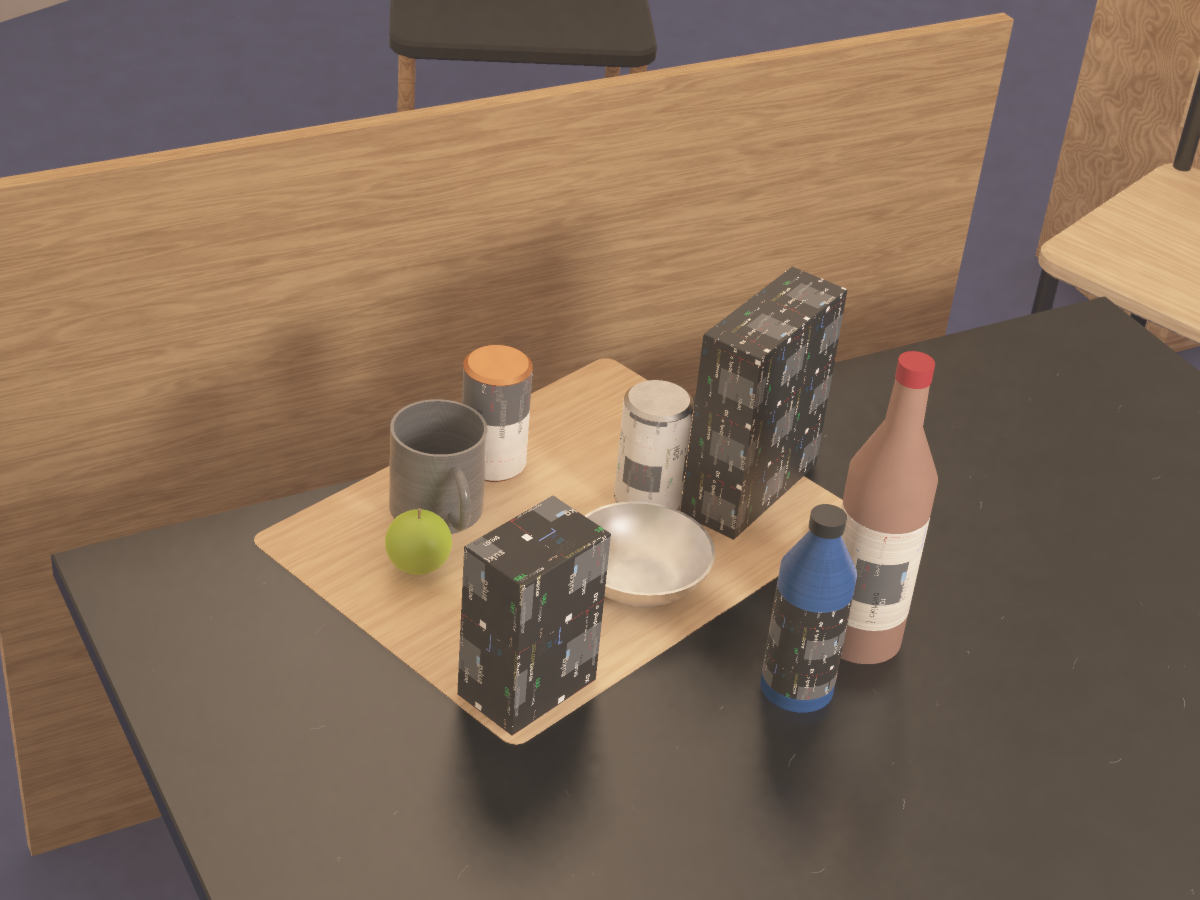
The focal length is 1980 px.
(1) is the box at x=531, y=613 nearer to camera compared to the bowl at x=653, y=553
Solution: yes
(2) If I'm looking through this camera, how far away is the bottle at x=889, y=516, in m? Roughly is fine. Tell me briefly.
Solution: Close to 1.7 m.
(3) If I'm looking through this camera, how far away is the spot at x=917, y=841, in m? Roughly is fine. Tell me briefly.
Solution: Somewhere near 1.6 m.
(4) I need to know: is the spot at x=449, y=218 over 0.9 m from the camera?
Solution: yes
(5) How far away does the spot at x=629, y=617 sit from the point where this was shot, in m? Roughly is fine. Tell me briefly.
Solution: Somewhere near 1.8 m.
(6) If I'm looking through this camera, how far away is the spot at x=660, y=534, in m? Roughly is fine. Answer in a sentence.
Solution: The camera is 1.9 m from the spot at x=660, y=534.
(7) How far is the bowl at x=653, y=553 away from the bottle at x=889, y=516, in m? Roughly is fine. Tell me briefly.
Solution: About 0.3 m apart.
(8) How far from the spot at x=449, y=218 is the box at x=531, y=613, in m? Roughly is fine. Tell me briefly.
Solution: 0.7 m or so.
